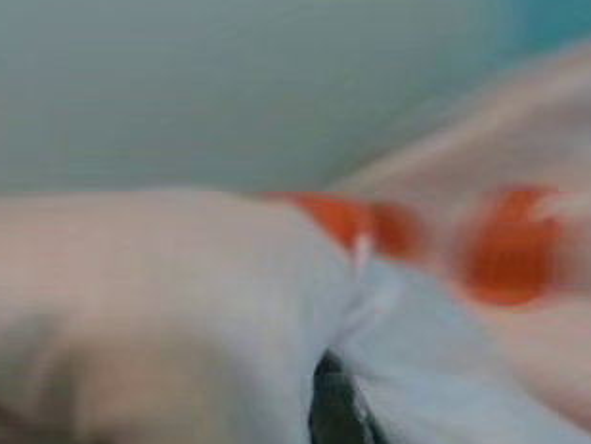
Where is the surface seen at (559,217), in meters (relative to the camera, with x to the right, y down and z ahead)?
(0.061, -0.001, 0.193)

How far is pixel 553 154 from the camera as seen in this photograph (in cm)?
21.1

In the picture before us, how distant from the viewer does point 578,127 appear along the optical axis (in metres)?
0.217

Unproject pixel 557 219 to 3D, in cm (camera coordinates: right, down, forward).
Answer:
(6.1, 0.0, 19.3)

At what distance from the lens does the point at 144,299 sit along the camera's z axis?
72 mm

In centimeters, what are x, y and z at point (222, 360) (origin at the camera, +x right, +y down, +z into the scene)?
(-0.6, 1.2, 6.8)

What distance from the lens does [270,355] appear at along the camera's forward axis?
2.84 inches

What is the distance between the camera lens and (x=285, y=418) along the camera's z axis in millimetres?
69

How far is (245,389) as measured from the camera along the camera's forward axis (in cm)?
6.8

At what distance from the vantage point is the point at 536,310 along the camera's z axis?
0.178m

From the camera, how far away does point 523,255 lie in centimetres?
18.7

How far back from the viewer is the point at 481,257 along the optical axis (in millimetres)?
188
